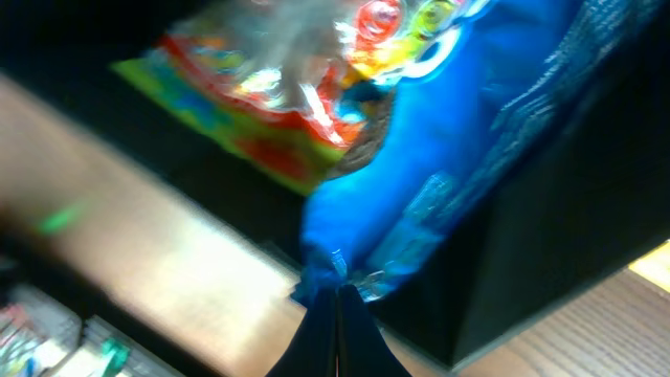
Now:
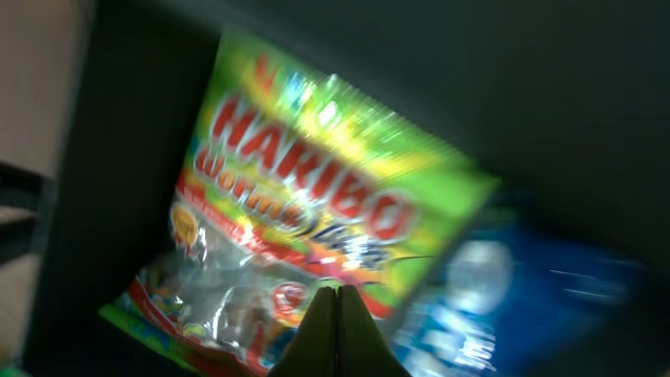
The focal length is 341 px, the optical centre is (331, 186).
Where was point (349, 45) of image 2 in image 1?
out of view
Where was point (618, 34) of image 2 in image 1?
out of view
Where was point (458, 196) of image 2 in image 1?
out of view
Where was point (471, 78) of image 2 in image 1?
out of view
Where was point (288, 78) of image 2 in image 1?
out of view
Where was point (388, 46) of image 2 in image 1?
out of view
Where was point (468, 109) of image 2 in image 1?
out of view
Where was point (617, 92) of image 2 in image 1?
out of view
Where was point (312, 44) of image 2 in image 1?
out of view
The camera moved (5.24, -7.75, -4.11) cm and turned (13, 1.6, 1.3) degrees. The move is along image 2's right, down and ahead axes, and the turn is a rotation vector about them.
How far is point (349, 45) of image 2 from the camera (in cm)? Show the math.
Same point in image 1: out of view, so can't triangulate
Depth ≈ 15.7 cm
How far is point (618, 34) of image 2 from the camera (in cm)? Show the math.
Same point in image 1: out of view, so can't triangulate
Depth ≈ 13.0 cm
